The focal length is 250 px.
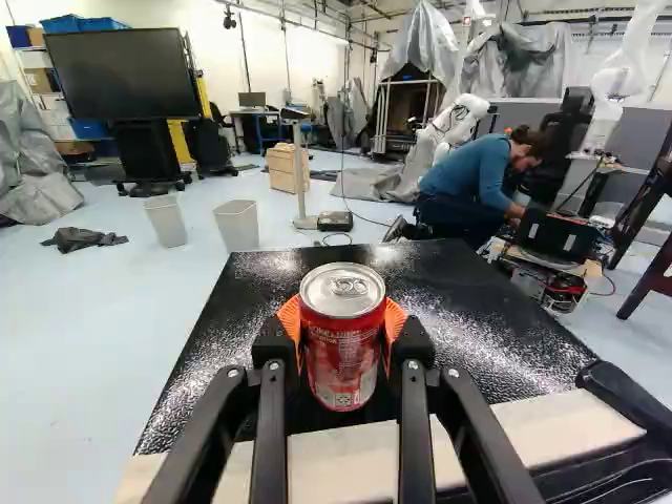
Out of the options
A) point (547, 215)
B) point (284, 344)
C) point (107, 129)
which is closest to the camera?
point (284, 344)

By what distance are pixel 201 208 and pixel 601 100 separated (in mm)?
3515

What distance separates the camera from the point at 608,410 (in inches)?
8.93

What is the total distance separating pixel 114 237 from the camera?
2.24m

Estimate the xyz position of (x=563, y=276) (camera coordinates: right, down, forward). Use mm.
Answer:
(1200, 78, 1377)

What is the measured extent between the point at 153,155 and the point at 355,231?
10.190 ft

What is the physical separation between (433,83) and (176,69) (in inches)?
149.75

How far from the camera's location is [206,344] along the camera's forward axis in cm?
29.5

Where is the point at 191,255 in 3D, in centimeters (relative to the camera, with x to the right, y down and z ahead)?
(-125.4, -5.5, 203.4)

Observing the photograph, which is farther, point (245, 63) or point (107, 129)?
point (245, 63)

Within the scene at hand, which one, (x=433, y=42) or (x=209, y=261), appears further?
(x=433, y=42)

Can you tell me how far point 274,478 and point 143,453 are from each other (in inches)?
8.20

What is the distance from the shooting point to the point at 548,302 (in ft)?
4.79

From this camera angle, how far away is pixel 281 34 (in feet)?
21.25

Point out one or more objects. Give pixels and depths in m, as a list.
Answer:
- red drink can [341,362]: 0.179 m

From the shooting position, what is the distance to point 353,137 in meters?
8.00

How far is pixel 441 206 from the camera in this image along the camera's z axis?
1706mm

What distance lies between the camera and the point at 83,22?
2.85 metres
